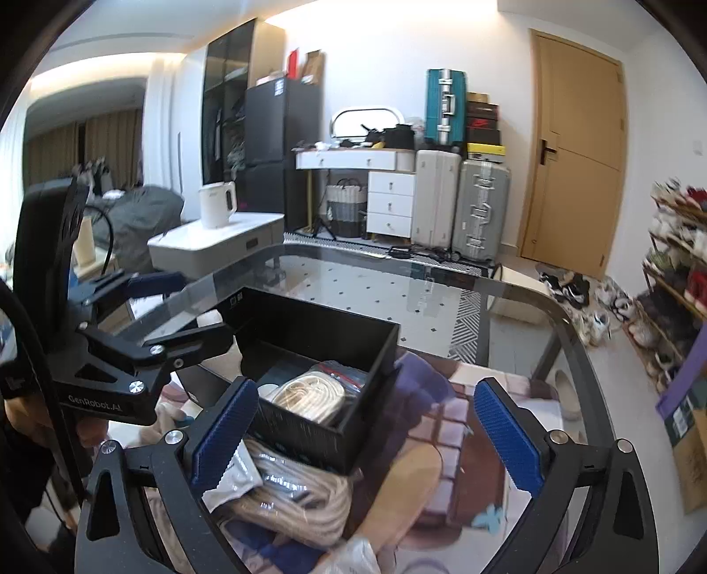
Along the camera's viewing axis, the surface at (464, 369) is 11.2 inches out.
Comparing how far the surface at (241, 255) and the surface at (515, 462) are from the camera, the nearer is the surface at (515, 462).
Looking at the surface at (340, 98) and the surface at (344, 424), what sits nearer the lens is the surface at (344, 424).
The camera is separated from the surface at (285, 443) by 6.4 inches.
